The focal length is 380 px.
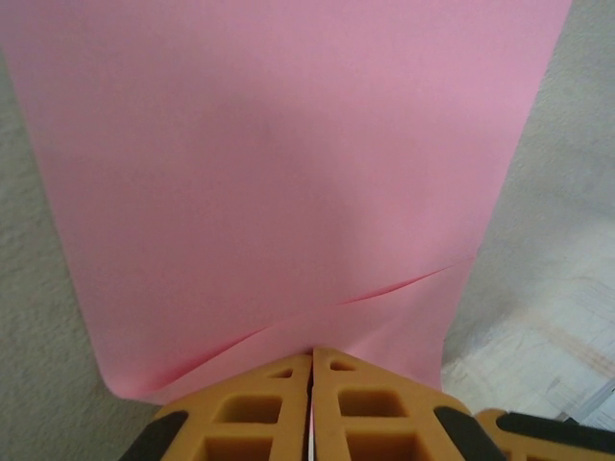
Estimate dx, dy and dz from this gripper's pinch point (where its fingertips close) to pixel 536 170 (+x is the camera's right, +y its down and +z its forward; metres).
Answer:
(0.071, -0.052, 0.021)

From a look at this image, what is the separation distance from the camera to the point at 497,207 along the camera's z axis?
111 millimetres

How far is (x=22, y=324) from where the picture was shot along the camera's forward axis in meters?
0.051

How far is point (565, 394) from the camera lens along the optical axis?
34.3 centimetres

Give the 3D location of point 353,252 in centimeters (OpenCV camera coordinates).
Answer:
(1.1, 0.5, 8.2)

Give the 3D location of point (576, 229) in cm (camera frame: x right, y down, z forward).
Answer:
(11.6, 0.0, 15.8)

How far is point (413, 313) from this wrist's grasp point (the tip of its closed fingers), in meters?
0.037

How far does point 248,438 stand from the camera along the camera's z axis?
0.058 metres

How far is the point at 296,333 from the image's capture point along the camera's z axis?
0.084m

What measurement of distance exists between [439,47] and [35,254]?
74mm

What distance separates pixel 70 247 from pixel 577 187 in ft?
0.527

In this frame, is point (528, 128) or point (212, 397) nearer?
point (212, 397)

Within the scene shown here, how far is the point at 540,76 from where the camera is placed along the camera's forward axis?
93mm

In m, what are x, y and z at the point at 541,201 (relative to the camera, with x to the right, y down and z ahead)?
(0.081, -0.009, 0.126)

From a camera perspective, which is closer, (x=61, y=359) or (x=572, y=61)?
(x=61, y=359)

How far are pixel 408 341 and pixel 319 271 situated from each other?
0.054 meters

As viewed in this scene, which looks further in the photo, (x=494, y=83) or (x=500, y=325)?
(x=500, y=325)

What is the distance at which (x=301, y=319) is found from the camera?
83mm

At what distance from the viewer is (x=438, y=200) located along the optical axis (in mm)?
91

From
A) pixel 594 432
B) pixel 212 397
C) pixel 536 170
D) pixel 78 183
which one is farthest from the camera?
pixel 536 170

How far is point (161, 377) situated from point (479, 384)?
16.6cm

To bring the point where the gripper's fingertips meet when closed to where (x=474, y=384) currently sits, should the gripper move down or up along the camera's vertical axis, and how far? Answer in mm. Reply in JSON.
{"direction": "down", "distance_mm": 40}

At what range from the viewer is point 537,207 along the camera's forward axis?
0.416 feet

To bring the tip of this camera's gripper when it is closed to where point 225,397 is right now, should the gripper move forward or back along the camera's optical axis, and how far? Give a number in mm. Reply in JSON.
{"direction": "back", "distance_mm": 25}

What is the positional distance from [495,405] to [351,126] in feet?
0.725

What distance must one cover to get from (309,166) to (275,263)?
0.020 meters

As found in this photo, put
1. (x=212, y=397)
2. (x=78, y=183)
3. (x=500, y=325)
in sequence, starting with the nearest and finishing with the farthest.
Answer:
(x=78, y=183) < (x=212, y=397) < (x=500, y=325)
